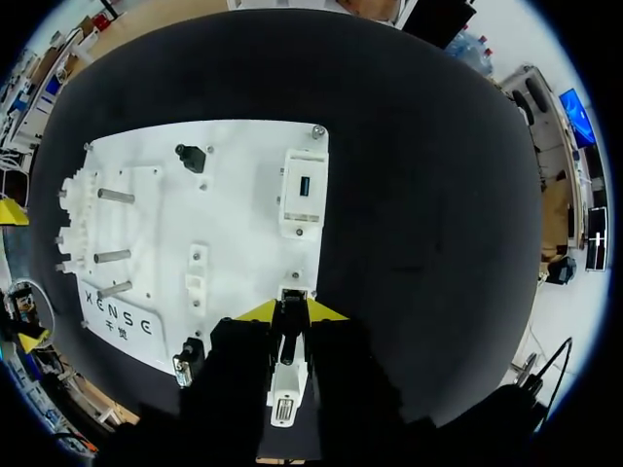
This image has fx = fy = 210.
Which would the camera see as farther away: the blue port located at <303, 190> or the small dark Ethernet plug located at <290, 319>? The blue port.
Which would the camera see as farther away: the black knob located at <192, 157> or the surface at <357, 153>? The surface at <357, 153>.
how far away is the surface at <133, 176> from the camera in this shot 14.0 centimetres.
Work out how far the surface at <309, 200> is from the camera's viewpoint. 13.1 centimetres.
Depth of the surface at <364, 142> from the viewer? 16.0 centimetres.
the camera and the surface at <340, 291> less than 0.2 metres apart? Yes.
